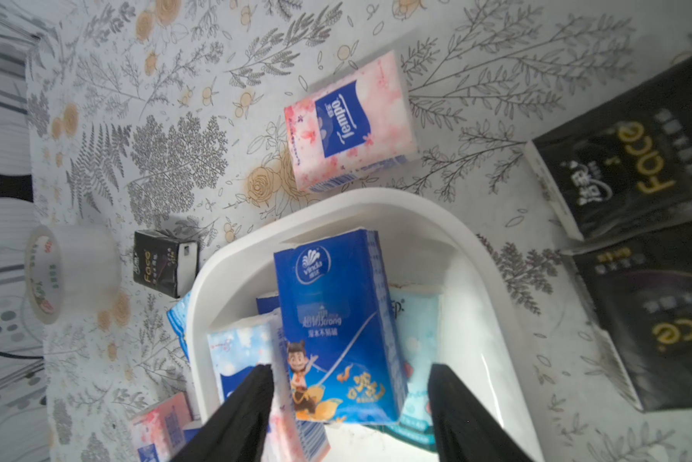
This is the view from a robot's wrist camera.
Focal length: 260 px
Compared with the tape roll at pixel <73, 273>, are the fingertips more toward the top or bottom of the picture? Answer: Bottom
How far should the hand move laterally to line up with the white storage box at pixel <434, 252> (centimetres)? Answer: Right by 4.9 centimetres
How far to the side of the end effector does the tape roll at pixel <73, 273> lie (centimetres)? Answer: Left by 27.9 centimetres
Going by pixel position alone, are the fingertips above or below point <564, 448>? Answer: Above
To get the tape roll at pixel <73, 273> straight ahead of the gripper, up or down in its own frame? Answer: Down
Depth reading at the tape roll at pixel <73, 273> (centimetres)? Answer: 25.8 centimetres
